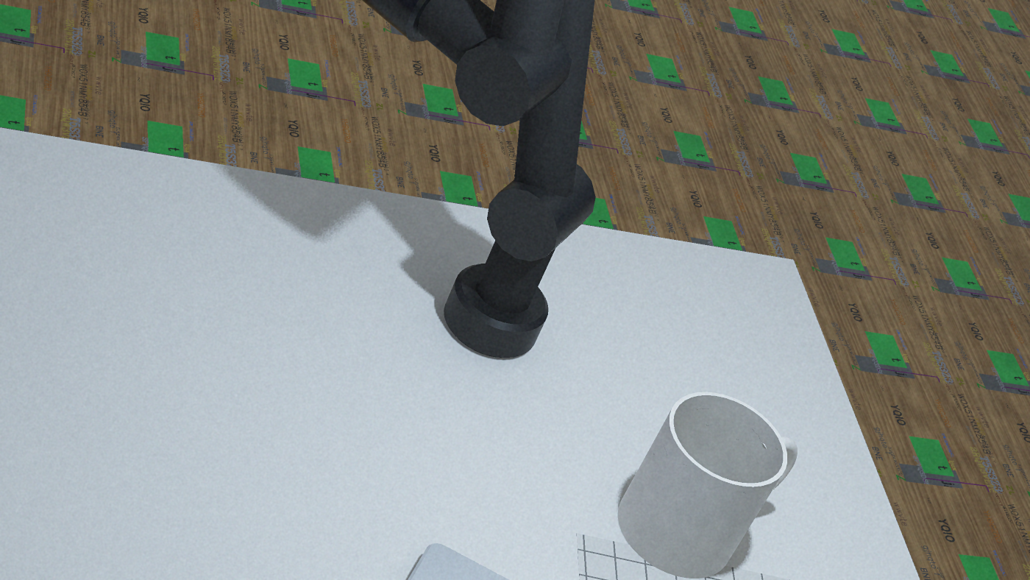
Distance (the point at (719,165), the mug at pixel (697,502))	6.4 feet
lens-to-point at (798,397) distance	4.8 feet
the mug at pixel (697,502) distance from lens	4.1 feet
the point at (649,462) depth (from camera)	4.2 feet
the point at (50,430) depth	3.9 feet
